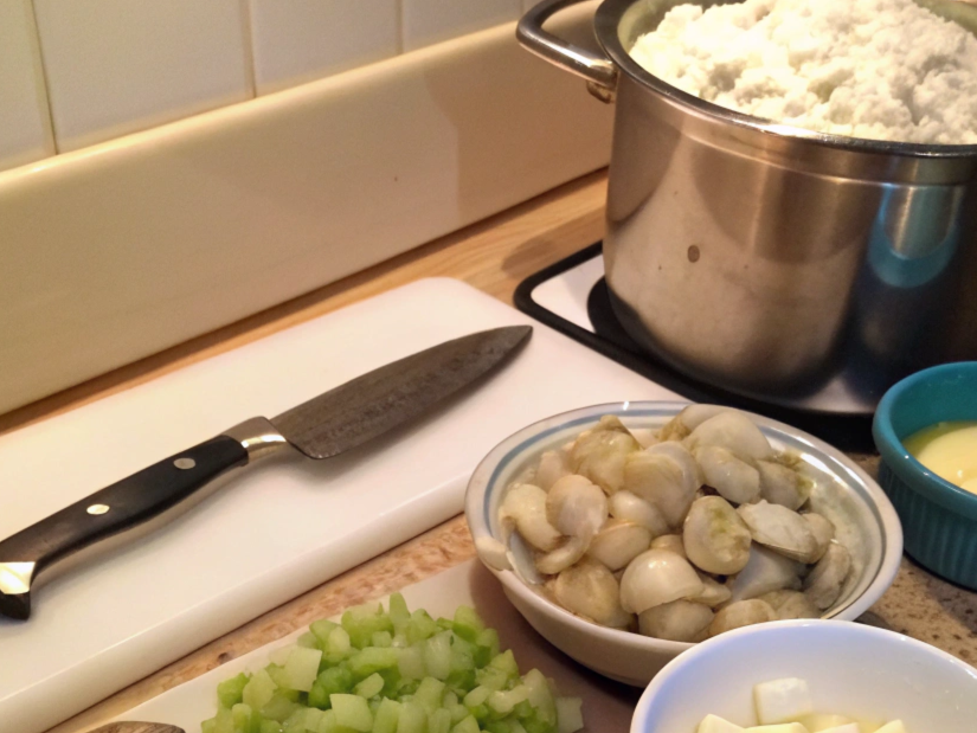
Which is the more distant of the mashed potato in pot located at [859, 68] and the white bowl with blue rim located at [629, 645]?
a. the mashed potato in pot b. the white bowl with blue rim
a
